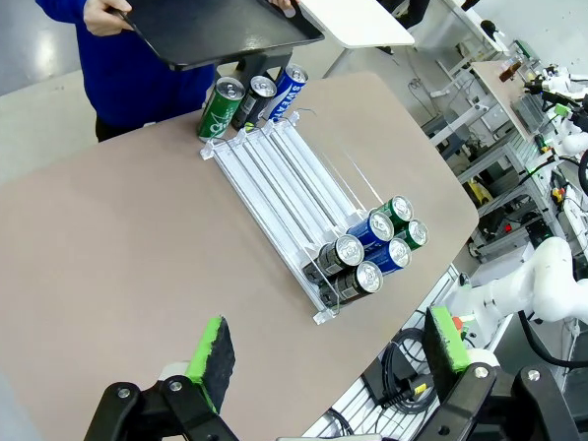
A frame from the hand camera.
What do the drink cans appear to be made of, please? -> Thin metal, probably aluminium
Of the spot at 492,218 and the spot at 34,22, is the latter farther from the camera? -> No
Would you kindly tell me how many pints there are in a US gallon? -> There are eight US pints in a US gallon.
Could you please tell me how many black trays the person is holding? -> The person is holding one black tray.
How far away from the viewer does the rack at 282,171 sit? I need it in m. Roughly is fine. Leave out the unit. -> 0.7
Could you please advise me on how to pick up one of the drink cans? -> Grip the can gently around its sides, using just enough force to hold it without denting it.
